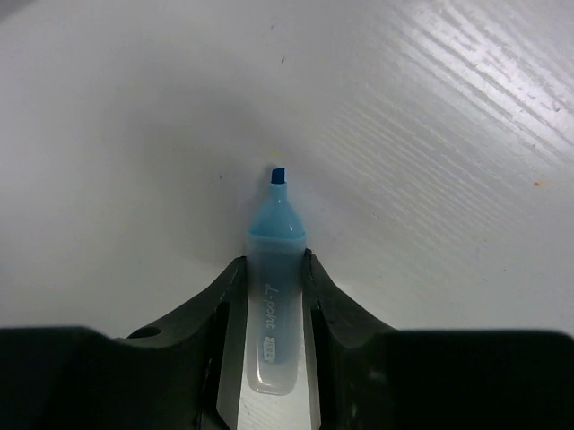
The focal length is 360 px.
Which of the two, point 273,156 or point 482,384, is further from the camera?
point 273,156

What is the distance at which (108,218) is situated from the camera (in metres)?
0.150

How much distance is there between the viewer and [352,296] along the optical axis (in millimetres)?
155

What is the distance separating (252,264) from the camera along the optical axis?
139mm

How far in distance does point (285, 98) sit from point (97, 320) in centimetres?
13.5

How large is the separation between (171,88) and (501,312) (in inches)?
6.48

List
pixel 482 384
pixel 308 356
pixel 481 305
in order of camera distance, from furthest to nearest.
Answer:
pixel 481 305, pixel 308 356, pixel 482 384

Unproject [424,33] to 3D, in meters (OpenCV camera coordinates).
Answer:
(0.047, -0.063, 0.120)

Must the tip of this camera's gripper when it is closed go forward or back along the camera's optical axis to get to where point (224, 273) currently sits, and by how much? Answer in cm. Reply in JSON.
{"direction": "back", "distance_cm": 2.9}

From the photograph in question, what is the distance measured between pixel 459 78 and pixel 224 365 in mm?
120

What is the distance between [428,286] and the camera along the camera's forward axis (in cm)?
15.1

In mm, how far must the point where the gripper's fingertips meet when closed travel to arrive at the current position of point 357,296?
39

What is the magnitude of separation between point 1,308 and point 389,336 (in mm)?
203

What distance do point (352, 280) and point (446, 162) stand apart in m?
0.061

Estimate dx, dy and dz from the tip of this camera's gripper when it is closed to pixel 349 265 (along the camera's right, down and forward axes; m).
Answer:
(0.031, 0.001, 0.001)

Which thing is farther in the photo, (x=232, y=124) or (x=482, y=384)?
(x=232, y=124)

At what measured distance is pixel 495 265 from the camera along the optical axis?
0.479 feet

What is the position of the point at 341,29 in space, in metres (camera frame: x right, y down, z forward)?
(0.018, -0.065, 0.122)

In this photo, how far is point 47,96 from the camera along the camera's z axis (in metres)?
0.136

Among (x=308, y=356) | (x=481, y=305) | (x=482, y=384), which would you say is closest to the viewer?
(x=482, y=384)

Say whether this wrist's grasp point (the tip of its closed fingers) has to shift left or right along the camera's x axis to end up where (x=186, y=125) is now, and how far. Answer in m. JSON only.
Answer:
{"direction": "left", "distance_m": 0.034}

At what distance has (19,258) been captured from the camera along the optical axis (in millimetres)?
160

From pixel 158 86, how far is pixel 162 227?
0.185ft

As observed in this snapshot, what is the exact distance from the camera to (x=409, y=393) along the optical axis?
32 millimetres

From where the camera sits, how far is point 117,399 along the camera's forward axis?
4.1 cm

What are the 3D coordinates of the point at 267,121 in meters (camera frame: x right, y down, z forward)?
(-0.008, -0.036, 0.133)
